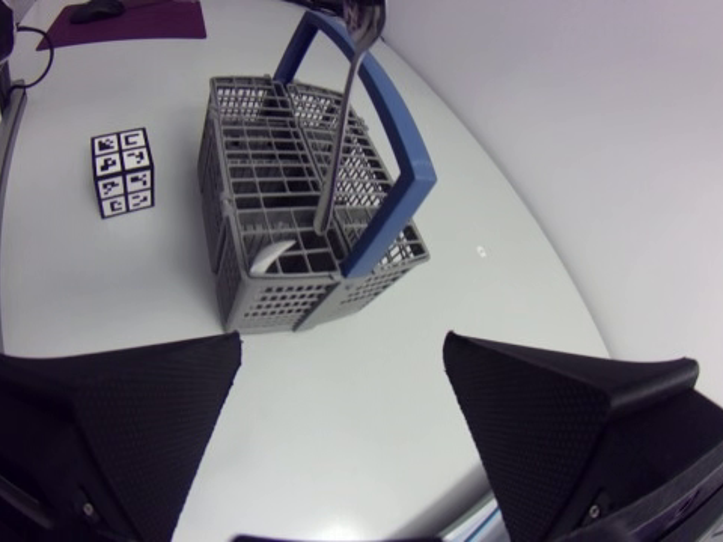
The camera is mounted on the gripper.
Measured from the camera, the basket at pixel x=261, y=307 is 242 mm away.
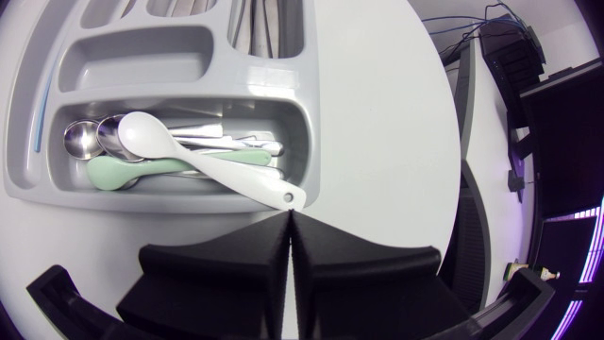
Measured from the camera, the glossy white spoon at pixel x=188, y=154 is 120 mm away.
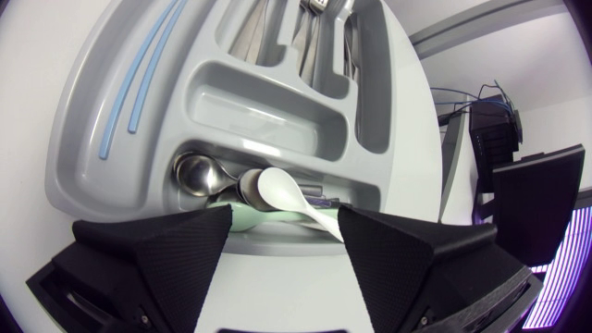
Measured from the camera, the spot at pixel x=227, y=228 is 108 mm away.
